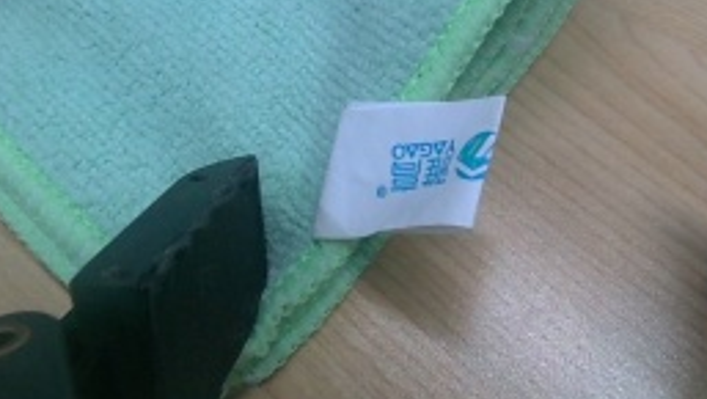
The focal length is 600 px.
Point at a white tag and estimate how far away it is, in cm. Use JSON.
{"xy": [414, 147], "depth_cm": 8.4}
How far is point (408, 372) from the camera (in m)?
0.098
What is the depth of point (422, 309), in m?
0.102
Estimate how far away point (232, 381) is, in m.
0.094
